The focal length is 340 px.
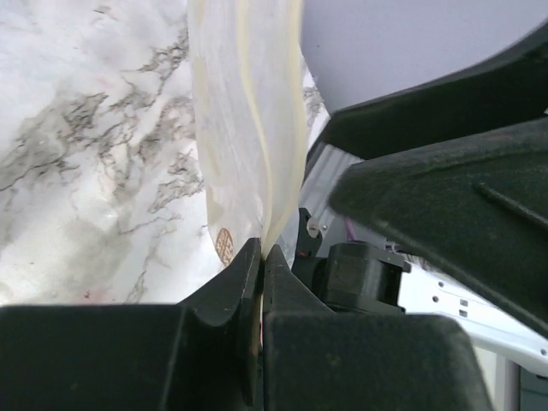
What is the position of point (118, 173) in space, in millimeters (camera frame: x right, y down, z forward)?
(-127, -29, 269)

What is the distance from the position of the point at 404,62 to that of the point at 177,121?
1.110ft

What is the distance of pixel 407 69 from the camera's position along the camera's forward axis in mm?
475

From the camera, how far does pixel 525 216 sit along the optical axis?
8.0cm

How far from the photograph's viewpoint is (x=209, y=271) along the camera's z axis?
34.0cm

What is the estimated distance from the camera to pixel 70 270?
24.0cm

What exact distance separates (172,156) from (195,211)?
5.8 centimetres

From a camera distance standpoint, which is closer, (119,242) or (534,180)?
(534,180)

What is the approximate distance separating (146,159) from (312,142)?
0.271 m

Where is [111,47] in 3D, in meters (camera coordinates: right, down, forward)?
(-0.133, -0.131, 0.268)

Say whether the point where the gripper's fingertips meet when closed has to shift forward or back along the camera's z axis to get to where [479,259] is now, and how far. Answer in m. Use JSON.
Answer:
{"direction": "back", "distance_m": 0.062}

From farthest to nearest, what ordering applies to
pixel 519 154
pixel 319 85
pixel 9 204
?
pixel 319 85 > pixel 9 204 > pixel 519 154

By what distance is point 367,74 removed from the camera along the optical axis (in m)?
0.504

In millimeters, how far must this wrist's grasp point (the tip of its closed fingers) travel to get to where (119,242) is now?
169

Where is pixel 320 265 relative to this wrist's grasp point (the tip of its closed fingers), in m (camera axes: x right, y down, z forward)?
(0.056, 0.044, 0.224)

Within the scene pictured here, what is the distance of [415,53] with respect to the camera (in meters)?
0.455

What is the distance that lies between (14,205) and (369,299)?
28.7 cm

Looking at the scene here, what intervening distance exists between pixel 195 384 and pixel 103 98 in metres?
0.272

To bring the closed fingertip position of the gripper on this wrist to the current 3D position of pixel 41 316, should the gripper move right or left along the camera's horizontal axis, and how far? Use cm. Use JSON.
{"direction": "left", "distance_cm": 1.7}

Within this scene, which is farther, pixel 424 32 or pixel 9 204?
pixel 424 32

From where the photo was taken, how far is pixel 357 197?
0.086 metres

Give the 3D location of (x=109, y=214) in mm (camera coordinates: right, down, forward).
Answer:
(-132, 4, 263)

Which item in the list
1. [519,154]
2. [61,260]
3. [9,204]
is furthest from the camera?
[61,260]

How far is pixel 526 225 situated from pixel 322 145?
454 millimetres

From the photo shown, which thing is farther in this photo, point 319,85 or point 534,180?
point 319,85

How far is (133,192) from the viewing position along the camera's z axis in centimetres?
27.9

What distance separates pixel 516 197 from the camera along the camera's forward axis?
0.079 metres
